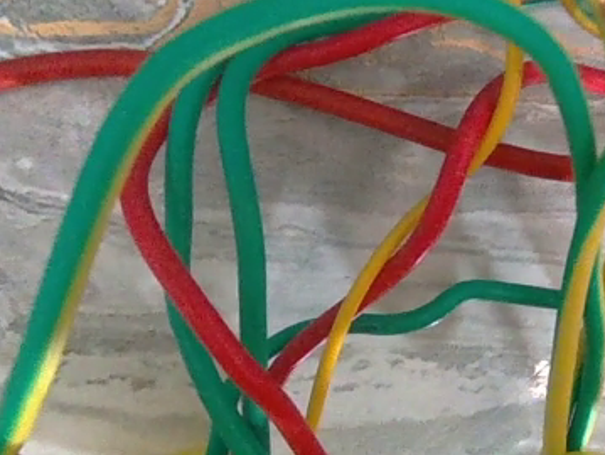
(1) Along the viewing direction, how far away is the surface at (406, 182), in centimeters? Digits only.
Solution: 9.1
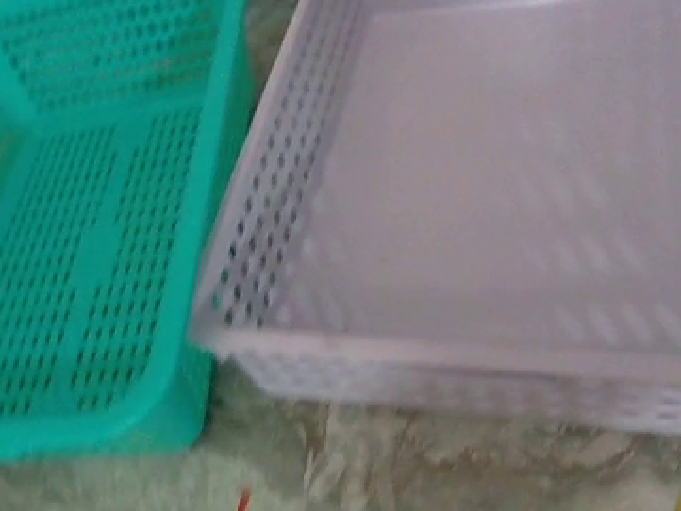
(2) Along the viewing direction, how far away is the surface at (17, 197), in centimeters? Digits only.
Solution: 53.7
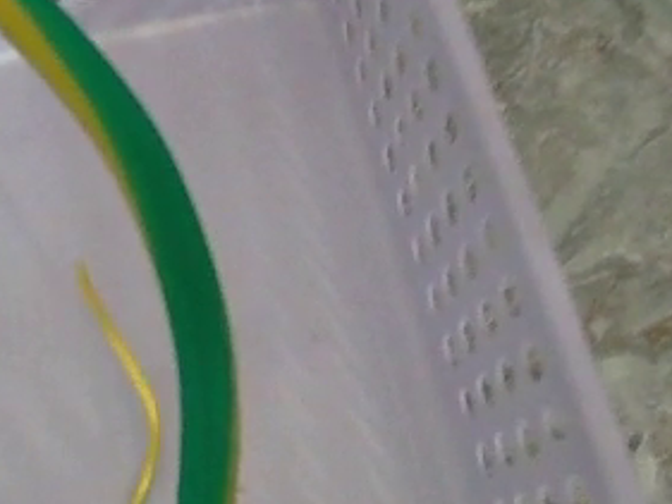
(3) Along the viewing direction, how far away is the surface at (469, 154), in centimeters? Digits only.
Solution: 22.7
